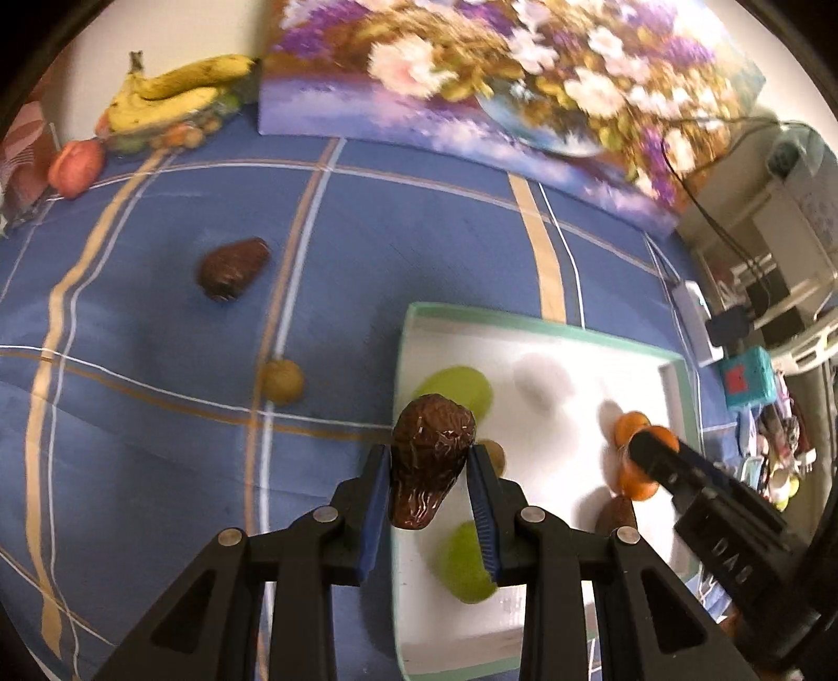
Which way should the white tray at [545, 328] be pushed to move it toward the nearest side edge of the photo, left or right? -> Right.
If a portrait-mode effect kept the foreground crisp and blurred the background, which of the dark brown wrinkled fruit at [430, 464] or the small yellow-brown fruit at [282, 381] would end up sharper? -> The dark brown wrinkled fruit.
Which way does the dark brown wrinkled fruit at [430, 464] slide in the picture if it's pulled away from the small yellow-brown fruit at [282, 381], left or right? -> Right.
If a vertical crop line were drawn between the dark brown wrinkled fruit at [430, 464] and the small yellow-brown fruit at [282, 381], which side, right or left, should you keep to retain the dark brown wrinkled fruit at [430, 464]? -> Right.
Assuming grippers parked at each side edge of the image and the closer one picks things up, will the left gripper pick up the white tray at [545, 328]? -> No.
